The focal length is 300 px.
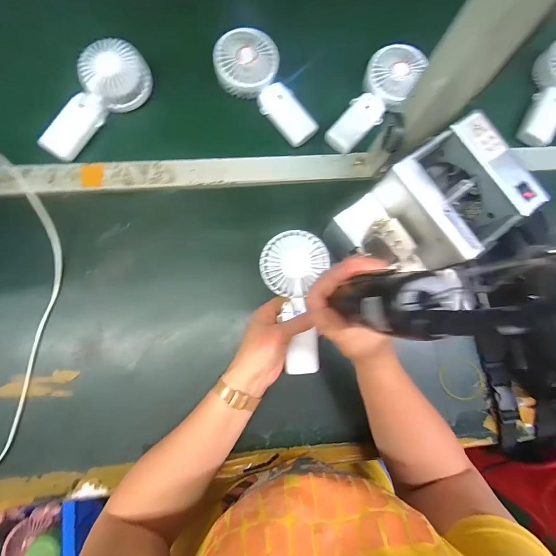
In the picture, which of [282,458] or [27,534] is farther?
[27,534]

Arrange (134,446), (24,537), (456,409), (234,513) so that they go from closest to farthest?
(234,513)
(134,446)
(456,409)
(24,537)

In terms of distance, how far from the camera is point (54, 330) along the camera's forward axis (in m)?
0.40

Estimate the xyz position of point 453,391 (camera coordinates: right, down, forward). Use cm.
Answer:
(25.0, 16.1, 43.2)

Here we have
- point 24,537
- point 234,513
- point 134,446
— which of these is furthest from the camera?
point 24,537

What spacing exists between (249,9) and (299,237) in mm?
706

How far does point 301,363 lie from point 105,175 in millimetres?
378

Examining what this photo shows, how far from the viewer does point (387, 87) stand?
0.46 metres

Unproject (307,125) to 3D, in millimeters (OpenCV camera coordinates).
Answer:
(44, -227, 454)

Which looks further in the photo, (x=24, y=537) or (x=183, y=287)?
(x=24, y=537)

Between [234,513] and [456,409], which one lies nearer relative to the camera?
[234,513]

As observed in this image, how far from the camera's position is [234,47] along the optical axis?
1.425 feet

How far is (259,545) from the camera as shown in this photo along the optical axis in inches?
9.23

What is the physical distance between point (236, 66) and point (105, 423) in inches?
20.50

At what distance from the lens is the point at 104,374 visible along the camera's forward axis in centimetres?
39.9

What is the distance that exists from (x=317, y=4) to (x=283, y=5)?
0.266 ft

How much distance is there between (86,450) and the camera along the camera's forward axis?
386mm

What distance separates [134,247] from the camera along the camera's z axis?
16.36 inches

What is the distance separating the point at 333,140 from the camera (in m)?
0.46

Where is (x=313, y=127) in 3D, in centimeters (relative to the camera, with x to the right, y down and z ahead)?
(5.4, -22.6, 45.7)

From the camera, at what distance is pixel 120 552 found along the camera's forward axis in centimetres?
28.0

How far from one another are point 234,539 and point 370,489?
0.13 m

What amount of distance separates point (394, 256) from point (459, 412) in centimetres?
25.6
